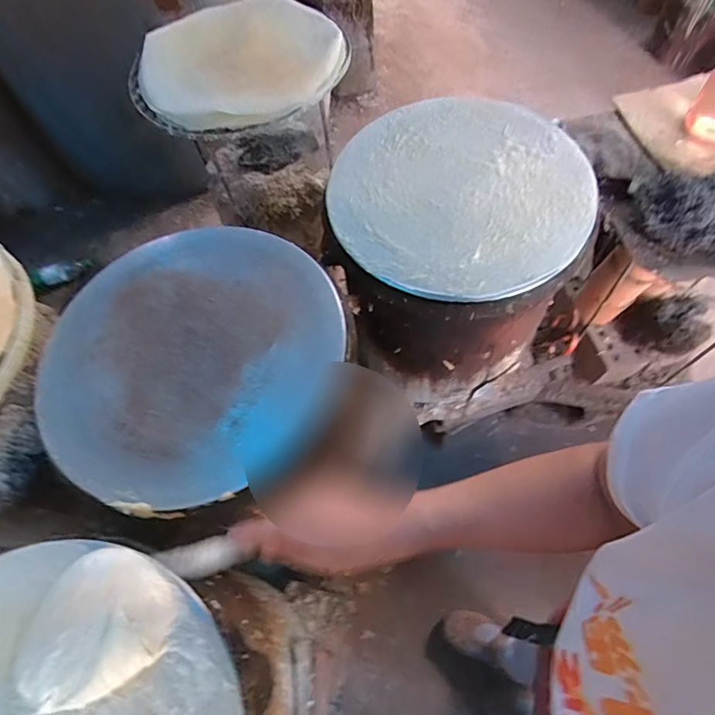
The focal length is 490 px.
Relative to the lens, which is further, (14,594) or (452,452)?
(452,452)

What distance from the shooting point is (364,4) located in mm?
1937

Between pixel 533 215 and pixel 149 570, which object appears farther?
pixel 533 215

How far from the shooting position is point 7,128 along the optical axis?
1.72m

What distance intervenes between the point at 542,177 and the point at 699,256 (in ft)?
0.93

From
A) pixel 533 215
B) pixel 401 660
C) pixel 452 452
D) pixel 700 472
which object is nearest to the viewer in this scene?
pixel 700 472

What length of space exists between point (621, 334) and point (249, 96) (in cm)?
91.0

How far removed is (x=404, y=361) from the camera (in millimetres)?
837

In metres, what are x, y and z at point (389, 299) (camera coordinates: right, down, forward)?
(0.044, -0.080, 0.668)

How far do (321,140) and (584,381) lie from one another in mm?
818

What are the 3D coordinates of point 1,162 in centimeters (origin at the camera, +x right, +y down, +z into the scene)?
(-126.6, -69.4, 173.1)

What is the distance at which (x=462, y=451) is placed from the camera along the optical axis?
1.38 m

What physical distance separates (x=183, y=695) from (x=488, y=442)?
3.607 ft

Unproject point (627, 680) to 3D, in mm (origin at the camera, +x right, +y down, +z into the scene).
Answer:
(145, 173, 261)

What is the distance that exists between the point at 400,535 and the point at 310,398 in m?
0.20

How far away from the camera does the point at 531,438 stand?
1.40 metres

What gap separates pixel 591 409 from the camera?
124.1 centimetres

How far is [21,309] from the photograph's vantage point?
662 mm

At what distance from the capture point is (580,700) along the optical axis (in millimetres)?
287

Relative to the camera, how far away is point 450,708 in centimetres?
113.5

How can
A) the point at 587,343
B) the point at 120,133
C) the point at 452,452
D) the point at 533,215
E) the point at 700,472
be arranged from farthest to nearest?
the point at 120,133
the point at 452,452
the point at 587,343
the point at 533,215
the point at 700,472

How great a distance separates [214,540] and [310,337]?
0.816ft

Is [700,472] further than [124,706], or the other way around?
[124,706]
